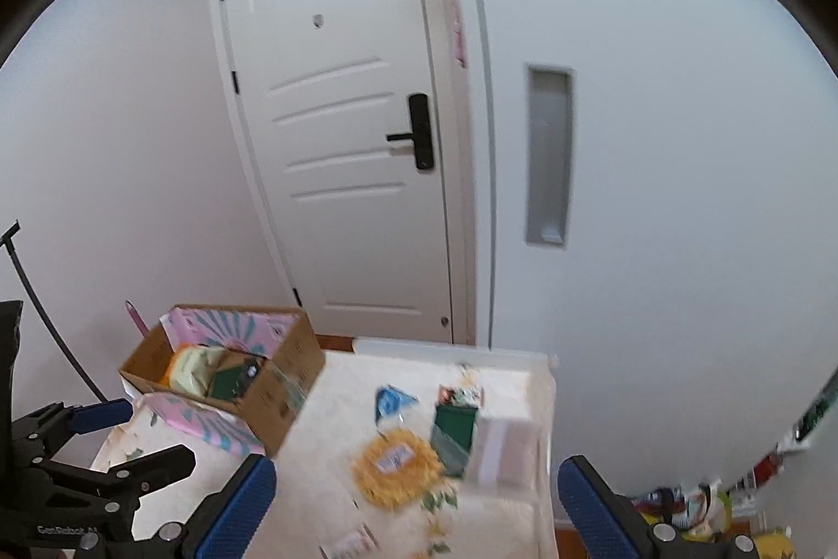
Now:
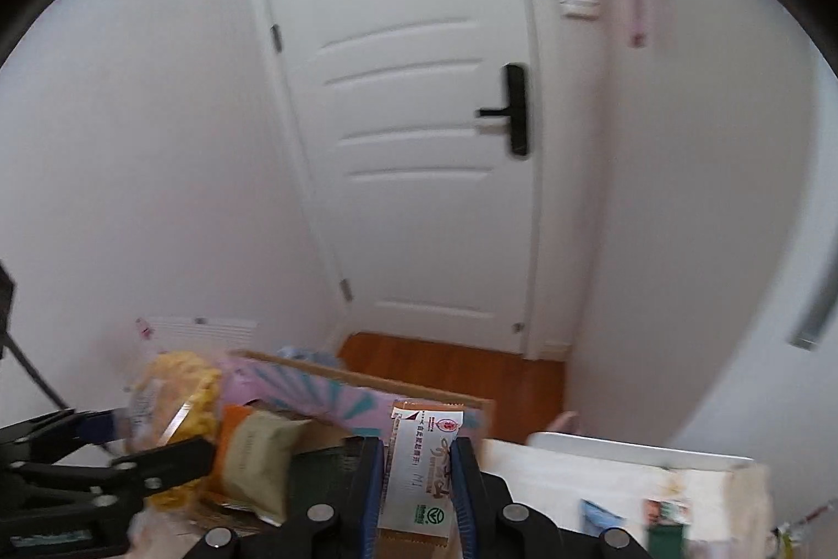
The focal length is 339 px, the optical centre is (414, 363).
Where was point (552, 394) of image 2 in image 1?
hidden
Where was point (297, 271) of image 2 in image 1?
[254, 279]
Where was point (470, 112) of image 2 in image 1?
[383, 137]
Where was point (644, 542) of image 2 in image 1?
[431, 417]
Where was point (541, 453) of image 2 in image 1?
[361, 357]
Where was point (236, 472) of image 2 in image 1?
[177, 374]
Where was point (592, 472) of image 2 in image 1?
[398, 369]
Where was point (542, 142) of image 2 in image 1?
[442, 157]
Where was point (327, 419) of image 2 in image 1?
[237, 346]
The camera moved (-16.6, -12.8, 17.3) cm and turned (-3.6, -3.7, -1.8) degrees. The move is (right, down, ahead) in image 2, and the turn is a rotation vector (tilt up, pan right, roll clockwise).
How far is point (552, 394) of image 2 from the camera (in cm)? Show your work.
Same point in image 1: hidden, so can't triangulate
Estimated depth: about 121.9 cm
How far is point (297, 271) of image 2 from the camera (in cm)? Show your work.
Same point in image 1: (254, 279)
Lens distortion: too large to triangulate
Estimated depth: about 117.2 cm
